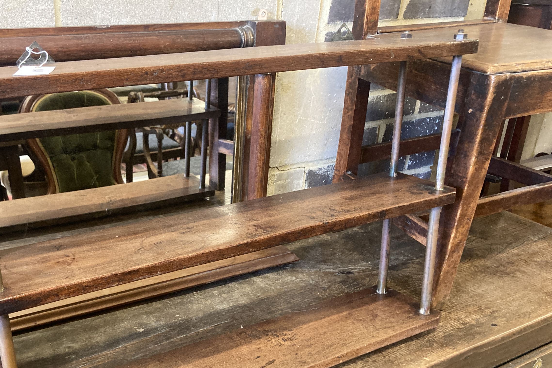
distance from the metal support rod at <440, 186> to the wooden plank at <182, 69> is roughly 0.52 metres
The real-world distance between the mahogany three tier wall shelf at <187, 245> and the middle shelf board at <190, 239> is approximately 0.03 metres.
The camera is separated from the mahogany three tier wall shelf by 1.24 metres.
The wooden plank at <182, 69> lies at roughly 1.13 metres from the camera.
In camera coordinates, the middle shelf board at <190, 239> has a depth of 1.26 metres.
